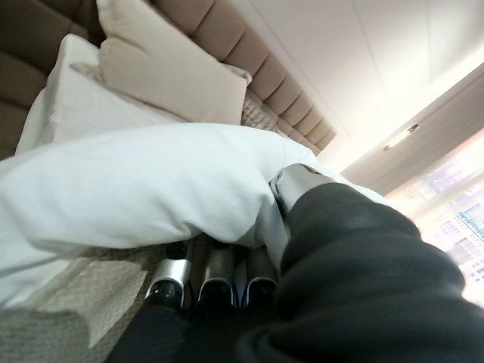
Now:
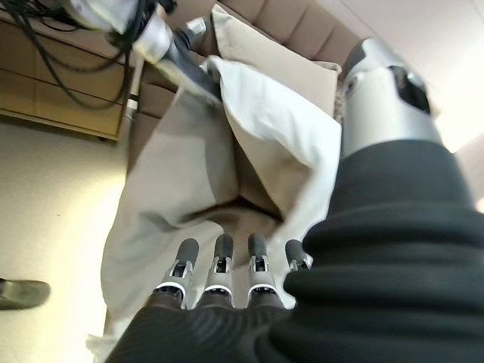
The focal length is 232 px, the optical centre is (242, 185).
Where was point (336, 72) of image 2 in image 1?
[245, 81]
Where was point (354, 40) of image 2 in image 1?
[264, 50]
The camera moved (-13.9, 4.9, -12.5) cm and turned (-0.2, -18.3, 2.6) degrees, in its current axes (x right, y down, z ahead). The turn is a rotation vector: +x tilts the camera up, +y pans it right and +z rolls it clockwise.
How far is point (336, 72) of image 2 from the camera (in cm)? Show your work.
Same point in image 1: (245, 81)
Lens distortion: small
Corrected for the turn = (245, 81) rotated by (0.2, 18.3, -2.6) degrees = (317, 73)
Shift in x = 317 - 336 = -19 px
Pixels from centre = 317 - 242 = 75 px
Depth = (focal length * move right - pixels from centre * move ahead) / shift = (232 * (-13.9) - 75 * (-12.5)) / (-19) = (-3224.8 - (-937.5)) / (-19) = -2287.3 / (-19) = 120.4 cm
